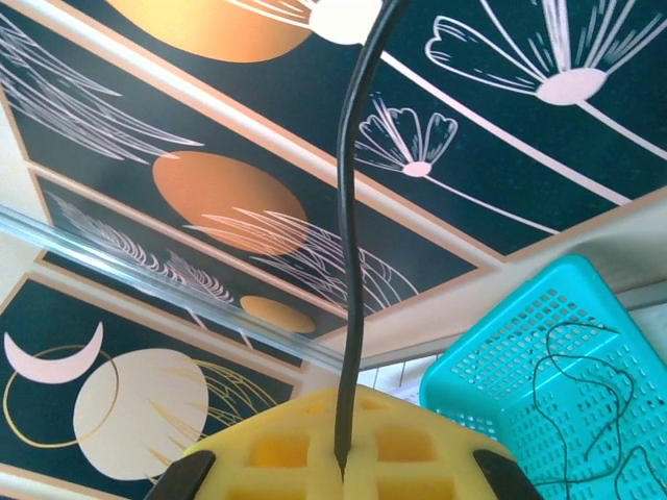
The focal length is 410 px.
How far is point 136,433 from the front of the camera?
0.816 metres

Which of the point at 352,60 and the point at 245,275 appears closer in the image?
the point at 352,60

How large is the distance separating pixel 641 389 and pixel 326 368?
726 millimetres

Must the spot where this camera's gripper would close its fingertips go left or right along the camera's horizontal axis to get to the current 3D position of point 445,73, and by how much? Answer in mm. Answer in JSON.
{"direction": "right", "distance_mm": 84}

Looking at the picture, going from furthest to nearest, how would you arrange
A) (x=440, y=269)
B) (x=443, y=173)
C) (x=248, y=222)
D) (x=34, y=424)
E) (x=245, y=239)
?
(x=34, y=424)
(x=245, y=239)
(x=248, y=222)
(x=440, y=269)
(x=443, y=173)

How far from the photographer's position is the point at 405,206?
466 mm

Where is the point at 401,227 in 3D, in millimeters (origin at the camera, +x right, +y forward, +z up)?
(83, 502, 33)

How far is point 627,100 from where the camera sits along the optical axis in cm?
29.2

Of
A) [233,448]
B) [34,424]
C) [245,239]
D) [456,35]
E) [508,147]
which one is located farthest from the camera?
[34,424]

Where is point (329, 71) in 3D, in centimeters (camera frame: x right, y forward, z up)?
(-0.3, 34.3, 15.3)

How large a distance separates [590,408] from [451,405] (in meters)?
0.151

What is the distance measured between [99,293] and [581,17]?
3.043 ft

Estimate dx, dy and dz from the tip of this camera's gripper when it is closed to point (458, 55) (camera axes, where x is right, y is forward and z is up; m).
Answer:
(0.090, 0.207, 0.180)

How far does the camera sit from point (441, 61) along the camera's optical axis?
1.012 feet

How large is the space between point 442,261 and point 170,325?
2.111ft

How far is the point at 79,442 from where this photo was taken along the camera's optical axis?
2.538ft

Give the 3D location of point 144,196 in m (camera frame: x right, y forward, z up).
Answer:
(-0.287, 0.622, 0.088)

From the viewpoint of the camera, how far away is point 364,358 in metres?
0.987

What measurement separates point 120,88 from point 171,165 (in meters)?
0.116

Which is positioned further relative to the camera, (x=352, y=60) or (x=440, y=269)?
(x=440, y=269)

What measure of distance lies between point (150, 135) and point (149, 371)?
0.567m

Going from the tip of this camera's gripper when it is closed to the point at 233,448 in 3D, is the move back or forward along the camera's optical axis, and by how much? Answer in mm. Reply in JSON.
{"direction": "back", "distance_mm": 28}

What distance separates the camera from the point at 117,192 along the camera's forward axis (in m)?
0.635

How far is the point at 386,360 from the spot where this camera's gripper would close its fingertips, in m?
0.810

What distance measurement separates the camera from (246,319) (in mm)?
965

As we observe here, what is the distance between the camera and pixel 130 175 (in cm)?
58.3

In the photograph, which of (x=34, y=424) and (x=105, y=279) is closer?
(x=34, y=424)
